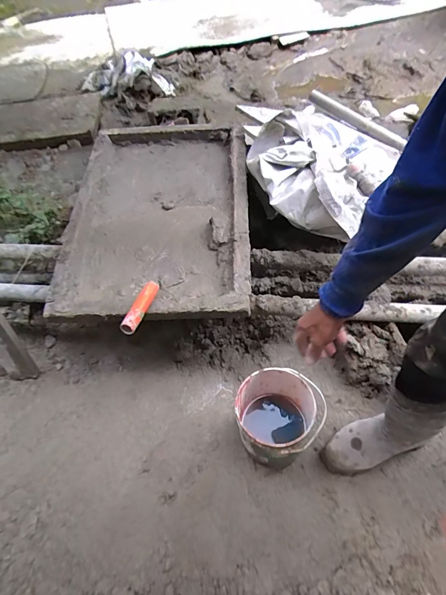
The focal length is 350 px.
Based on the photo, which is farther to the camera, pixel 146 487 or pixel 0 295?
pixel 0 295

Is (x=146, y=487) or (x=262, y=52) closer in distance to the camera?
(x=146, y=487)

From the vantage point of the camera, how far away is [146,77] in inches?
76.56

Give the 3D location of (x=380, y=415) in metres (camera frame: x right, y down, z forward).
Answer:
(0.386, 0.288, 0.857)

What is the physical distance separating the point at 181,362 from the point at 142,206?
49.0cm

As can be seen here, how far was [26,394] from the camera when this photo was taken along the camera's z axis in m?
1.003

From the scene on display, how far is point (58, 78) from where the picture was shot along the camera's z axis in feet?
7.087

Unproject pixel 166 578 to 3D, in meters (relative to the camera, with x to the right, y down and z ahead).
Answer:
(-0.124, 0.614, 0.765)

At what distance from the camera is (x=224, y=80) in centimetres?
211.5

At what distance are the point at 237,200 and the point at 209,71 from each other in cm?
161.1

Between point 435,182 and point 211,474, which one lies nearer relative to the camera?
point 435,182

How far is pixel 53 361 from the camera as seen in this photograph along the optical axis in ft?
3.479

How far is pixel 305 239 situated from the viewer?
1.196 metres

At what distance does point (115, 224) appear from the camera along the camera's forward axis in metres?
1.023

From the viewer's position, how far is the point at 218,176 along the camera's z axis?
109.5 centimetres

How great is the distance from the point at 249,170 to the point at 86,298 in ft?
1.969

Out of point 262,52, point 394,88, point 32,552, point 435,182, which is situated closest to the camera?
point 435,182

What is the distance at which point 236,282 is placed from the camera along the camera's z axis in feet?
2.749

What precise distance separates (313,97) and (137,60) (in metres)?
1.045

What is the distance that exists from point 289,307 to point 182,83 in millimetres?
1818

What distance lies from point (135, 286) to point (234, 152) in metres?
0.532

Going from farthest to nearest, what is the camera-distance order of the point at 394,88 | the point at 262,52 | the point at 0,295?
the point at 262,52 > the point at 394,88 > the point at 0,295

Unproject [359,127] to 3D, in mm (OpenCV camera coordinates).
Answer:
(584, -725, 1493)
